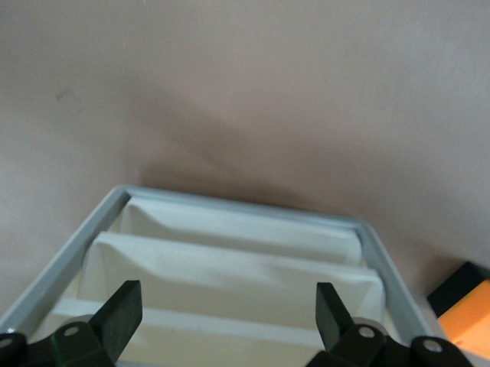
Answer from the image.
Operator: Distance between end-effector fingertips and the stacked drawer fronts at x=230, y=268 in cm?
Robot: 9.4 cm.
